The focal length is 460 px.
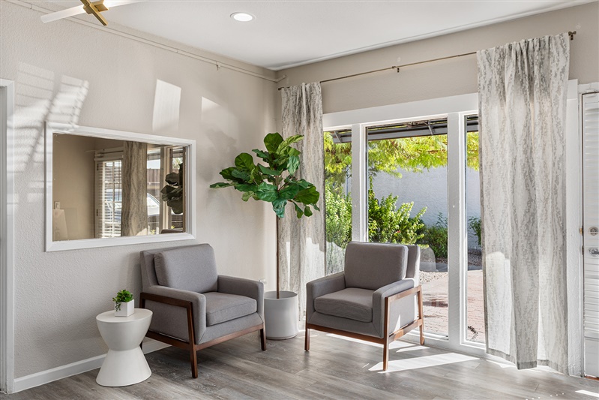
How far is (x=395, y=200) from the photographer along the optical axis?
175 inches

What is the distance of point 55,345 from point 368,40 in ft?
11.9

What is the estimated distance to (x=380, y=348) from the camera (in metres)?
4.06

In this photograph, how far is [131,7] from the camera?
11.3 ft

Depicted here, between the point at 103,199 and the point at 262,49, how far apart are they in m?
2.06

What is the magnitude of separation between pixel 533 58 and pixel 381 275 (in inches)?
83.7

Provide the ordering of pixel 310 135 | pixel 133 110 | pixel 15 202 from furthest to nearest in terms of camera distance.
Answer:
pixel 310 135 > pixel 133 110 > pixel 15 202

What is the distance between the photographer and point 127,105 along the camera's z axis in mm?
3879

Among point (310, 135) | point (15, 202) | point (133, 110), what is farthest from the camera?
point (310, 135)

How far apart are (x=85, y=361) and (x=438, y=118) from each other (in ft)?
11.8

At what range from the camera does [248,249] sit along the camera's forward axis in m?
4.98

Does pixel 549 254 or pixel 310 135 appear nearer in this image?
pixel 549 254

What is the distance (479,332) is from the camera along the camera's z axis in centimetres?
396

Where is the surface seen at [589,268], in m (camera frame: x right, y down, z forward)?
(2.14, 0.50, 3.36)

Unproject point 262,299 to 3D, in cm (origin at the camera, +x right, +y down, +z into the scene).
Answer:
(-33, 86, 397)

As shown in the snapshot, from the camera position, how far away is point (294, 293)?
461 cm

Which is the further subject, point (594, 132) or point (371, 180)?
point (371, 180)

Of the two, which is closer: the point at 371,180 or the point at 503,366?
the point at 503,366

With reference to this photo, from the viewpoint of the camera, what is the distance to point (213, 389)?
3217mm

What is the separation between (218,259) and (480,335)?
2.56m

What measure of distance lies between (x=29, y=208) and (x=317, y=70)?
306 centimetres

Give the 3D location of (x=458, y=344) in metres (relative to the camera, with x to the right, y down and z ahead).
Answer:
(1.38, 1.26, 3.97)

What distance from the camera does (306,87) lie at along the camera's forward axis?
4879mm
